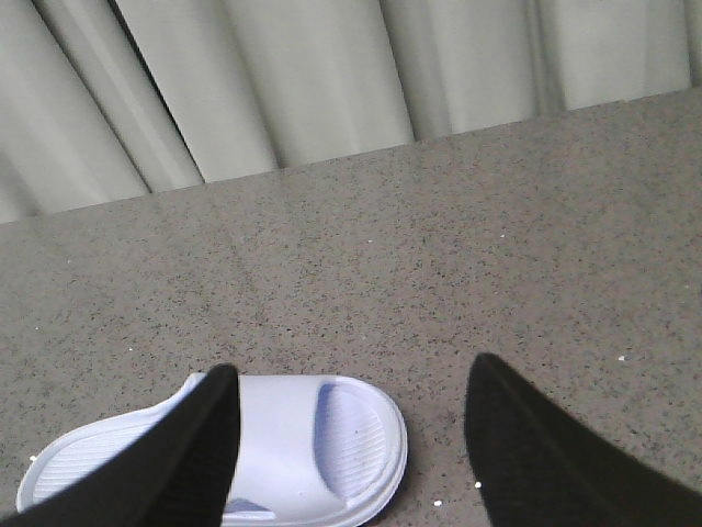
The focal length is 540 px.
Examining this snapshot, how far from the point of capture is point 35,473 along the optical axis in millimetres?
340

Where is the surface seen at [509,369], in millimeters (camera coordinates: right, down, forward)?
(30, 23, 105)

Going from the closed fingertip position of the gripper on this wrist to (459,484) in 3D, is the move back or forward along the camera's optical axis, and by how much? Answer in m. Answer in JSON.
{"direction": "forward", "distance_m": 0.177}

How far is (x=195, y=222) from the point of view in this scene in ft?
1.950

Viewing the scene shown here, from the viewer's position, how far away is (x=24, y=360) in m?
0.475

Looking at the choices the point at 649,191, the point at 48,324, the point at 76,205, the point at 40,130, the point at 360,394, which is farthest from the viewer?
the point at 76,205

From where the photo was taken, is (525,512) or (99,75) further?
(99,75)

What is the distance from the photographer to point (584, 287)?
0.384 meters

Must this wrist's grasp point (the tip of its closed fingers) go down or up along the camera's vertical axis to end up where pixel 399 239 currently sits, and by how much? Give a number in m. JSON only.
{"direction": "up", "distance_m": 0.043}

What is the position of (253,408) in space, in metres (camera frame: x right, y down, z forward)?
(-0.058, 0.090, 0.308)

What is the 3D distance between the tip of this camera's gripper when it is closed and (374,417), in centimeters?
20.7

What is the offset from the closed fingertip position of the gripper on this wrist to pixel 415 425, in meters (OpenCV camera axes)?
(0.036, 0.074, 0.212)

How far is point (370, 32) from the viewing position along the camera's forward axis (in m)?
0.548

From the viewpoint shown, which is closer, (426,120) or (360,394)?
(360,394)

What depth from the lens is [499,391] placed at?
0.311ft

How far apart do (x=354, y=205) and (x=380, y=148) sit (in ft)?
0.377

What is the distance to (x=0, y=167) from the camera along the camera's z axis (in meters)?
0.688

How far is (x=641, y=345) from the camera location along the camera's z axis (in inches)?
13.21

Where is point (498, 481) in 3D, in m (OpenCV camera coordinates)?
(0.025, 0.041, 0.096)

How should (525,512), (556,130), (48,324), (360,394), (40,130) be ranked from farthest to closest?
(40,130) → (556,130) → (48,324) → (360,394) → (525,512)

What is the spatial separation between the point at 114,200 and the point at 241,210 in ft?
0.682

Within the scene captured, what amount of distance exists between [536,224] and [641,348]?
0.144 meters

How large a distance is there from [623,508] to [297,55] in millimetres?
586

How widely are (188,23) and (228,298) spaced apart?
28.7 centimetres

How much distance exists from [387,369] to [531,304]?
113 mm

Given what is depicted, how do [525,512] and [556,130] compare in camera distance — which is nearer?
[525,512]

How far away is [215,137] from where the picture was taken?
0.626 meters
